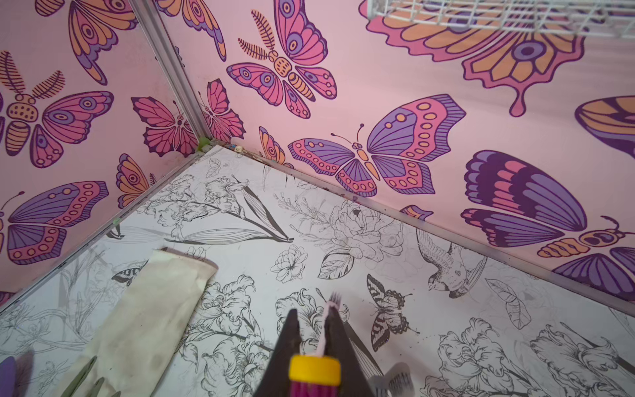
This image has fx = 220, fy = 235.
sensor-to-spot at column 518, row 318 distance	30.9 centimeters
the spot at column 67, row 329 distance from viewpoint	33.5 centimeters
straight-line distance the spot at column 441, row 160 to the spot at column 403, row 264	16.5 centimeters
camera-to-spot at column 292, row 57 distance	36.5 centimeters
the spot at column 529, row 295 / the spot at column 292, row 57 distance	49.4 centimeters
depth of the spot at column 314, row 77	36.8 centimeters
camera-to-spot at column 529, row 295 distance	32.6 centimeters
